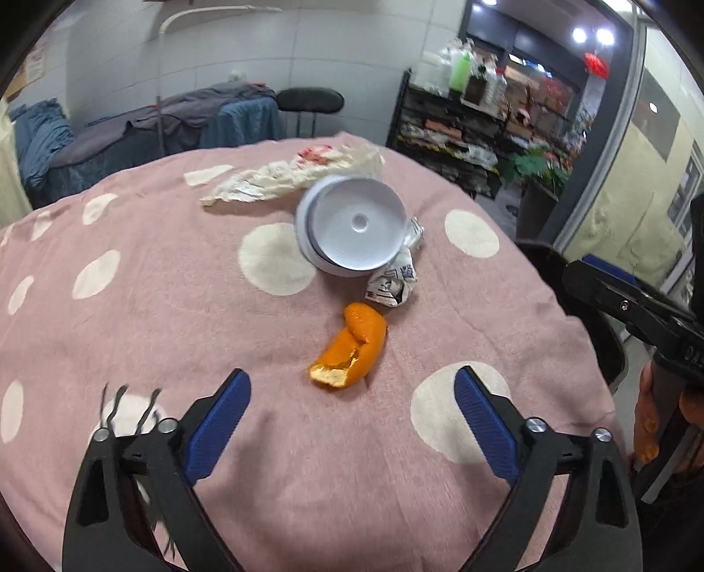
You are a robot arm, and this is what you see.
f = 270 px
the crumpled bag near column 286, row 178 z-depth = 230 mm
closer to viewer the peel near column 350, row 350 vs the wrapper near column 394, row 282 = The peel
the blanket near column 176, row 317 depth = 158 mm
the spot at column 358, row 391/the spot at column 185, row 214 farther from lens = The spot at column 185, row 214
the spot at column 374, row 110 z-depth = 1065 mm
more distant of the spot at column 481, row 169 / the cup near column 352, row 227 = The spot at column 481, row 169
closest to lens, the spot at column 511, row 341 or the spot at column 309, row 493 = The spot at column 309, row 493
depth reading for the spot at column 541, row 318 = 181 mm
